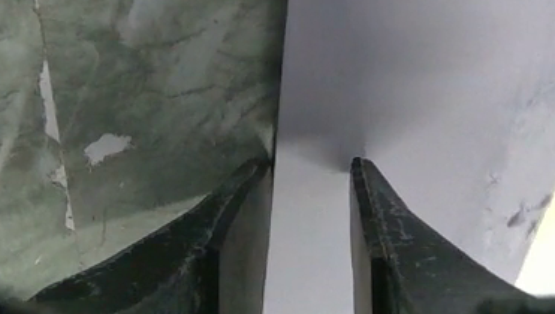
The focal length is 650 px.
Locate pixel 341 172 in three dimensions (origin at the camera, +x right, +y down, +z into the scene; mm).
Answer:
(16, 4, 162)

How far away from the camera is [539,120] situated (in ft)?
0.58

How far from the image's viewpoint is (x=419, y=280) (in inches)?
3.10

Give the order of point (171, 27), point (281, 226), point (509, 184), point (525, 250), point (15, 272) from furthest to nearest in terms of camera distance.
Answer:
point (525, 250), point (509, 184), point (281, 226), point (15, 272), point (171, 27)

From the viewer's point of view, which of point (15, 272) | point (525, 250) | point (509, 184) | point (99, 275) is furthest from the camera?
point (525, 250)

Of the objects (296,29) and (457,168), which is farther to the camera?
(457,168)

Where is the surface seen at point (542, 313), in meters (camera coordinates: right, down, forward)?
(0.014, 0.008, 0.033)

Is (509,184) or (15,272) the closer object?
(15,272)

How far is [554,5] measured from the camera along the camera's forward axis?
0.485ft

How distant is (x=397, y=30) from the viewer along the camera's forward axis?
0.14 meters

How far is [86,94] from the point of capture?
0.12m

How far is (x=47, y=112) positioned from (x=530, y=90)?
4.67 inches

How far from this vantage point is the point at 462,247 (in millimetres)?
210

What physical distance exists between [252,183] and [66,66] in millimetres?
41

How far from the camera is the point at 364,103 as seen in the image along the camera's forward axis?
0.489 feet

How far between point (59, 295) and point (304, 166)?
0.280 feet

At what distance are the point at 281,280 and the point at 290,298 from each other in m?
0.01

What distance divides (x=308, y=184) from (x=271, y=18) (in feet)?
0.16

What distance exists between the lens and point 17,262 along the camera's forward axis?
0.460 ft

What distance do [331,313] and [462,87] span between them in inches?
3.46

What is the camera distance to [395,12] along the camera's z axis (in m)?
0.13

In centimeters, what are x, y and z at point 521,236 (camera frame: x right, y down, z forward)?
(8.3, 2.7, 21.7)

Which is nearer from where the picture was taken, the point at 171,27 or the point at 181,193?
the point at 171,27
